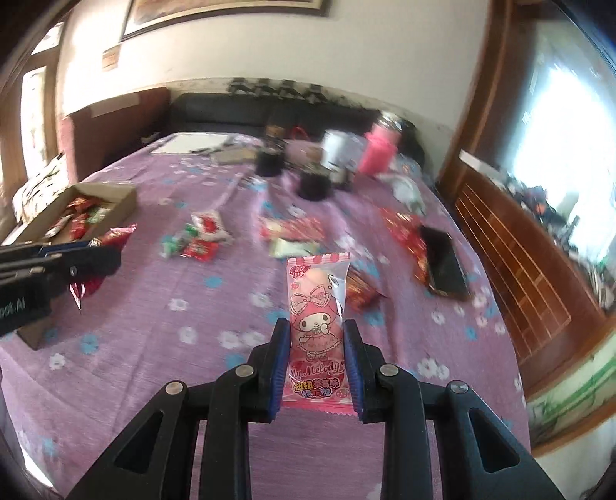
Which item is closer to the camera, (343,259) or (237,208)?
(343,259)

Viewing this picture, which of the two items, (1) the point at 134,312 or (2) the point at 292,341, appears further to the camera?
(1) the point at 134,312

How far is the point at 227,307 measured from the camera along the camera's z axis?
226mm

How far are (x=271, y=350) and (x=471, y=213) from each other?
1.302m

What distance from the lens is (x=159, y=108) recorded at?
1.228 meters

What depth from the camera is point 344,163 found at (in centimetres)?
44.8

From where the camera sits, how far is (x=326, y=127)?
1323 millimetres

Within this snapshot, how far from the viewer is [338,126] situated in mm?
1328

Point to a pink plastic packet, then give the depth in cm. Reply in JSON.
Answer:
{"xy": [317, 307], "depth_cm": 12.4}

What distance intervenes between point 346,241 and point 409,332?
15.7 cm

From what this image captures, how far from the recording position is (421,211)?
1.520ft

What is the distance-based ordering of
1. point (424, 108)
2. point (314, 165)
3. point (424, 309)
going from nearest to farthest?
point (424, 309) → point (314, 165) → point (424, 108)

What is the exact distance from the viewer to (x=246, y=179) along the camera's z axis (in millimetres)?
437

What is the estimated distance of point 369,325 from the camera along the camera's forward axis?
24.3 cm

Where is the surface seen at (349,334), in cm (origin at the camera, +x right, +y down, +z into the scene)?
(1.7, 3.2, 10.6)

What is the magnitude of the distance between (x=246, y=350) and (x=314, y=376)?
0.366 feet

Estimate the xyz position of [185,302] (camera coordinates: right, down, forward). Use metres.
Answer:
(-0.132, 0.039, 0.217)

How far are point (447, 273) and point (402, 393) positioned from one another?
0.317 metres
